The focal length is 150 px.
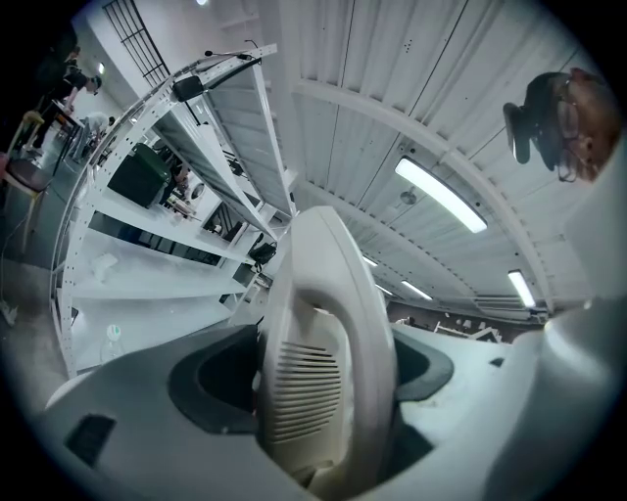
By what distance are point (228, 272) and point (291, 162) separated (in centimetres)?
204.3

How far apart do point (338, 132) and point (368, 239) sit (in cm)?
272.1

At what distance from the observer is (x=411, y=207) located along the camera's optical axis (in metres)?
2.011

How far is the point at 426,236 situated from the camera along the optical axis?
2321 mm

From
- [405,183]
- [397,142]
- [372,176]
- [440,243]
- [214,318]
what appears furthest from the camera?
[440,243]

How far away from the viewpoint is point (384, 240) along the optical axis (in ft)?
10.961

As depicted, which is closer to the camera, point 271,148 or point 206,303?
point 271,148

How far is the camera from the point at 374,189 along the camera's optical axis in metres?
2.166

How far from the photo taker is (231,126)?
89.7 cm

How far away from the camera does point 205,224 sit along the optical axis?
10.847 feet

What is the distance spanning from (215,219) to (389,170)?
13.781ft

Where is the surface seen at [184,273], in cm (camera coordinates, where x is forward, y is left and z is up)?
(105.6, 116.9, -19.8)

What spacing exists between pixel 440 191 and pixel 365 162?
107.2 cm

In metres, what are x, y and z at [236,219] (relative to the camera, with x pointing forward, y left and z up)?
(4.805, 2.798, 1.127)

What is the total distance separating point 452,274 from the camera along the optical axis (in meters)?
2.641

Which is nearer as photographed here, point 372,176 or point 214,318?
point 214,318

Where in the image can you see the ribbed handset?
[323,377]

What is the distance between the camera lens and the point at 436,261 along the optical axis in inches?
106.97
